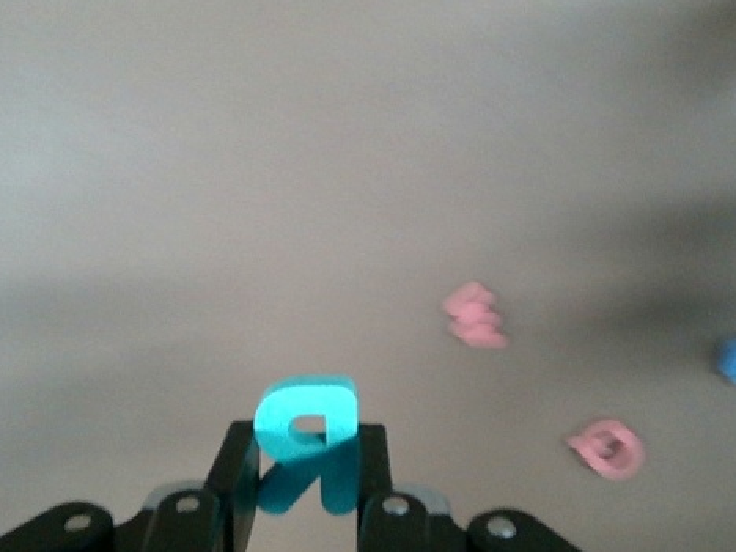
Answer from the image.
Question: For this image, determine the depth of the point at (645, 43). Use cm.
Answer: around 35 centimeters

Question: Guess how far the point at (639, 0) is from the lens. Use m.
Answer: around 0.34 meters

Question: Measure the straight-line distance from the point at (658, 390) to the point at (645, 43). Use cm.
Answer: around 21 centimeters

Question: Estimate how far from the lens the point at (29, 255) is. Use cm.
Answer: around 36 centimeters

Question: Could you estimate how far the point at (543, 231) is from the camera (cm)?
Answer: around 36 centimeters

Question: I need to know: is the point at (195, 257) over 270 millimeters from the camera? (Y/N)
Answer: Y

